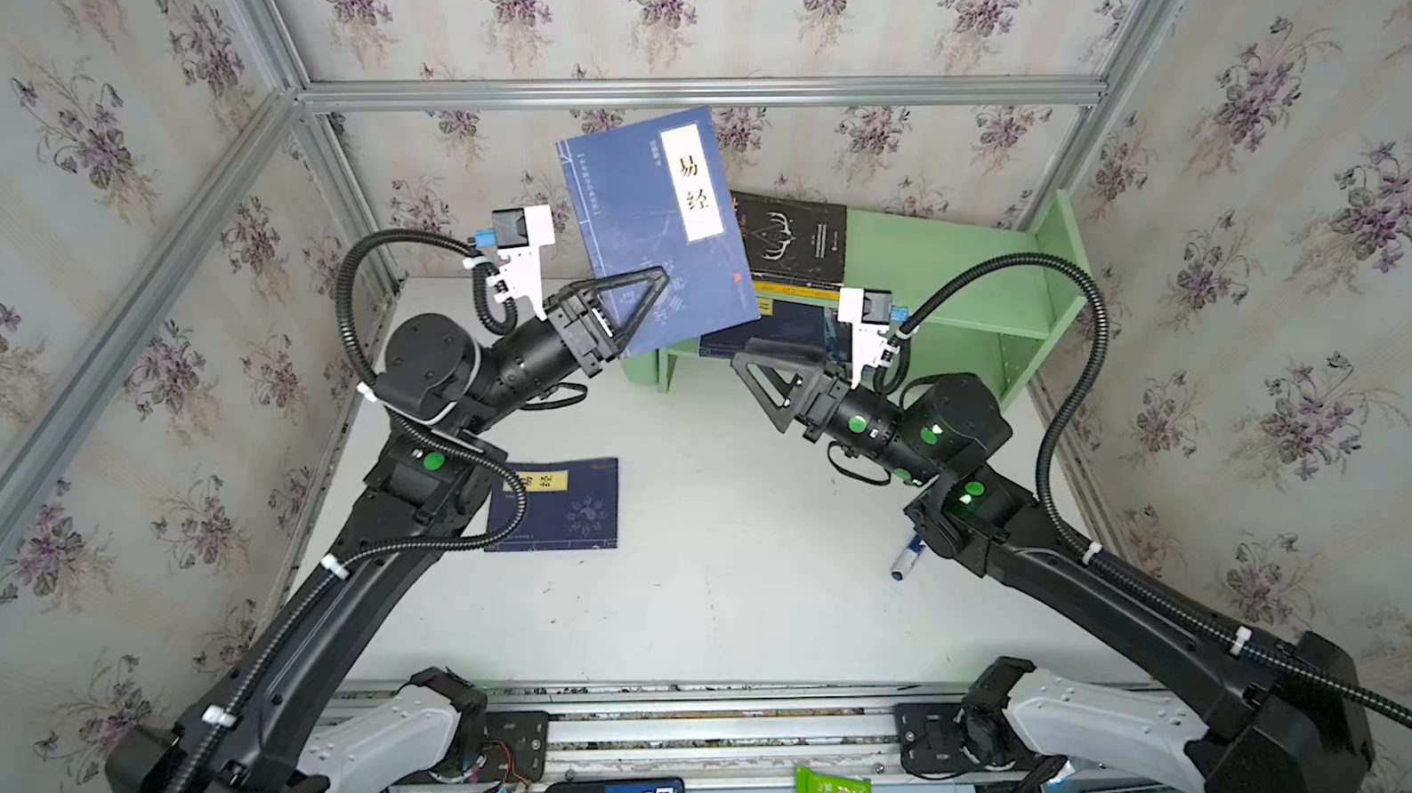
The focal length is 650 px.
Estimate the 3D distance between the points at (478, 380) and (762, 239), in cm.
50.2
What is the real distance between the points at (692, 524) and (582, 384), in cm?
43.6
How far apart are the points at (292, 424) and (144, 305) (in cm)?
35.7
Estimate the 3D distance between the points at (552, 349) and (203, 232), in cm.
51.2
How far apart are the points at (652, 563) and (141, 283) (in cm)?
67.0
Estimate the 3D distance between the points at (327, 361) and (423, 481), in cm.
72.3
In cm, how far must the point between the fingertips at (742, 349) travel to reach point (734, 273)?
9.1
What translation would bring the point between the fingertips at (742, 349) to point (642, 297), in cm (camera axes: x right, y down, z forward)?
-9.1, -4.5, -7.2
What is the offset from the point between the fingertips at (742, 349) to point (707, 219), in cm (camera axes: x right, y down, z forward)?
-3.6, -11.1, -7.1
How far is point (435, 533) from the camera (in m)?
0.474
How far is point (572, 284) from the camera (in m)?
0.530
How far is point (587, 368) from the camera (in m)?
0.501
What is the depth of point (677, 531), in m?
0.913
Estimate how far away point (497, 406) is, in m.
0.517
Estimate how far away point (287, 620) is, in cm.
41.9
